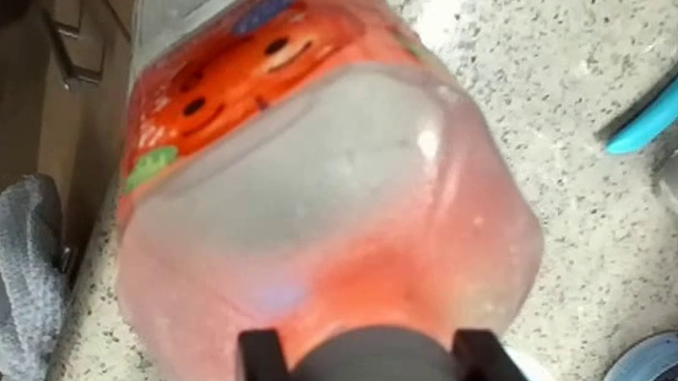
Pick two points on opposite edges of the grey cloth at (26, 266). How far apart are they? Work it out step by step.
Real size ≈ 14.3 cm
Opposite edges: (0, 375), (49, 178)
Apparent size = √((49 − 0)² + (375 − 178)²) = 203 px
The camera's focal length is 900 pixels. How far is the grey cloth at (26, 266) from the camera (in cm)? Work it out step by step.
Depth = focal length × real size ÷ apparent size = 900 × 14.3 ÷ 203 = 63.4 cm
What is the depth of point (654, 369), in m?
0.593
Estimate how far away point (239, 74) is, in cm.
19.3
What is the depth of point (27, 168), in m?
0.929
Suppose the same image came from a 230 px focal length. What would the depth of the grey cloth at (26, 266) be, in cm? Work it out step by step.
Depth = focal length × real size ÷ apparent size = 230 × 14.3 ÷ 203 = 16.2 cm
